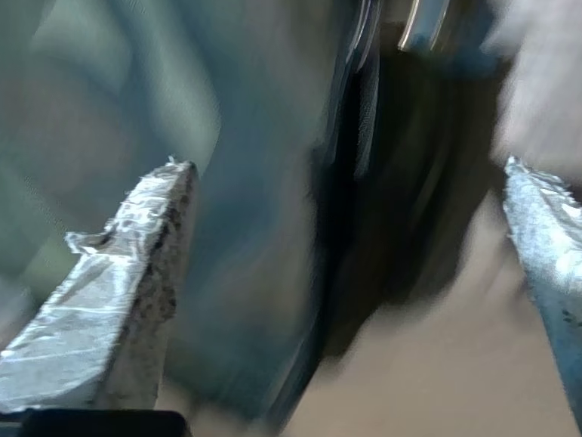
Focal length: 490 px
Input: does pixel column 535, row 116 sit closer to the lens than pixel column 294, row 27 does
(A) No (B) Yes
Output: A
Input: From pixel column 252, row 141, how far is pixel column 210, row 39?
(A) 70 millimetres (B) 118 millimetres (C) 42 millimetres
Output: C
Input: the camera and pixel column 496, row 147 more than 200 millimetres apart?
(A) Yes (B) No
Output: A
